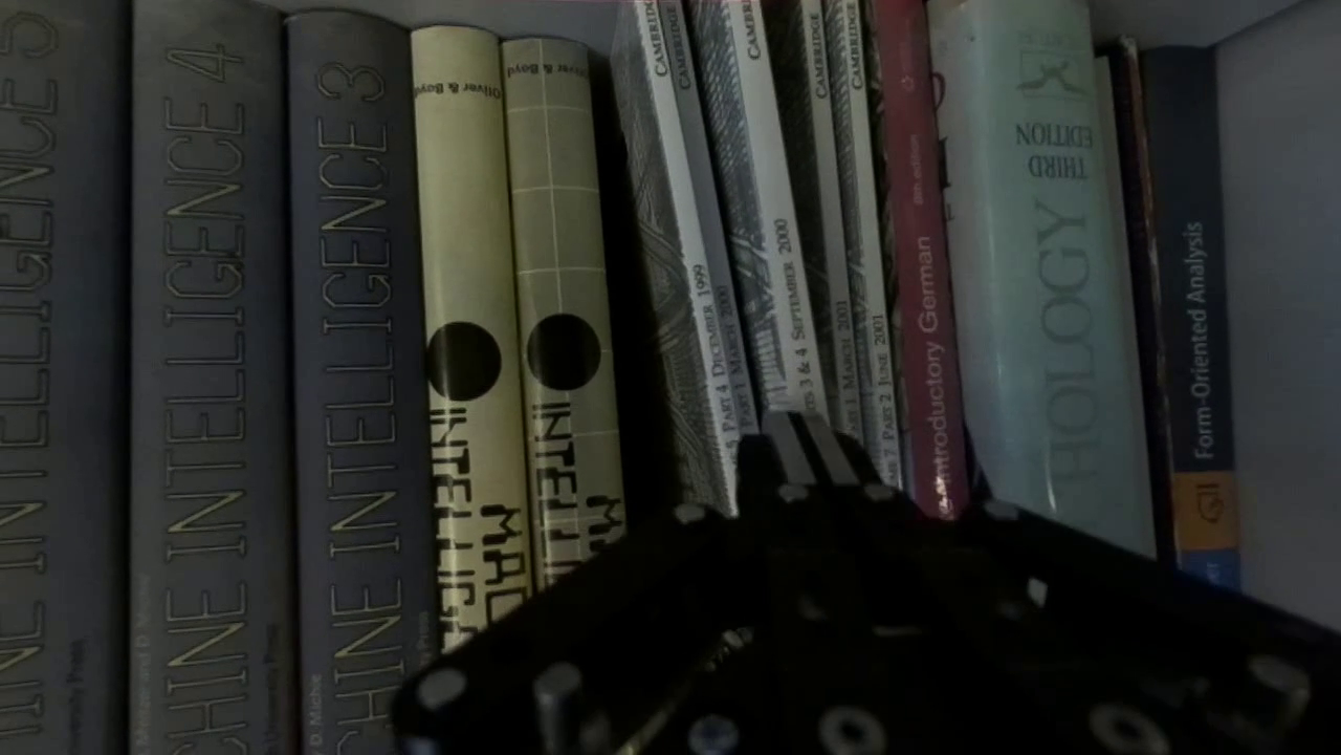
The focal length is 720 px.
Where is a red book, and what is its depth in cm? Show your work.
Location: (919, 232)
Edge pixels: (895, 261), (946, 256)
Size in pixels = √((946 - 895)² + (261 - 256)²) = 51 px
Real size ≈ 1.4 cm
Depth = focal length × real size / size in pixels = 720 × 1.4 / 51 = 19.8 cm
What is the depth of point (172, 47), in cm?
19.5
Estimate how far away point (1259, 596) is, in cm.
22.4
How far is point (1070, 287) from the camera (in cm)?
18.6
